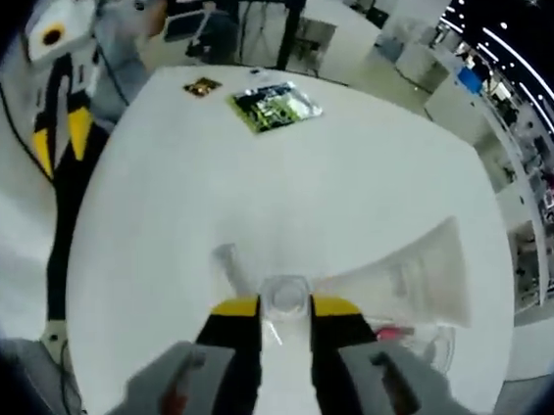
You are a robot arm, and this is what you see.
The z-distance from the camera to the small dark square packet located at (203, 86) is 344 mm.
The z-distance from the camera to the surface at (317, 66) is 1599 mm.
The z-distance from the camera to the surface at (325, 129) is 348 mm.
